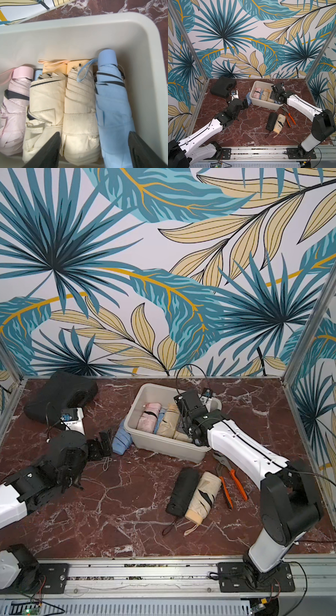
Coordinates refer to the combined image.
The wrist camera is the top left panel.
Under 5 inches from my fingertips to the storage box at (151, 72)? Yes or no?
Yes.
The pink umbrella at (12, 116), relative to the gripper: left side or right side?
Left.
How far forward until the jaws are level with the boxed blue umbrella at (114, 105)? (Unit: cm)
About 3.3 centimeters.
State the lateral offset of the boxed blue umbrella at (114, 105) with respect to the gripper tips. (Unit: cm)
2.4 centimeters right.
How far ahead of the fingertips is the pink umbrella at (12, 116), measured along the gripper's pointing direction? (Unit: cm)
About 6.6 centimeters.
